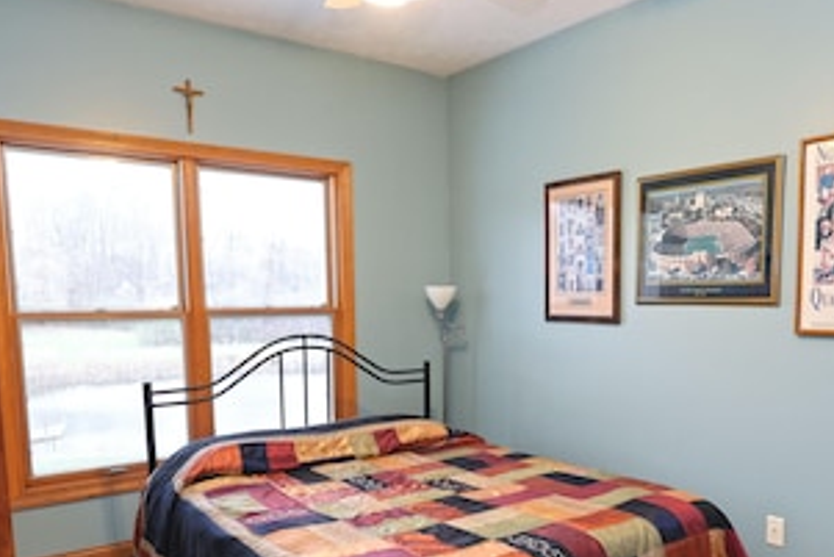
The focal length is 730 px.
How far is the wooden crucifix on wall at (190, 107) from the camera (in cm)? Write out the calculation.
Opposite edges: (176, 83), (194, 135)
Actual size ≈ 26.6 cm
Size in the image = √((194 - 176)² + (135 - 83)²) = 55 px
Distance = focal length × actual size / size in the image = 730 × 26.6 / 55 = 353.1 cm
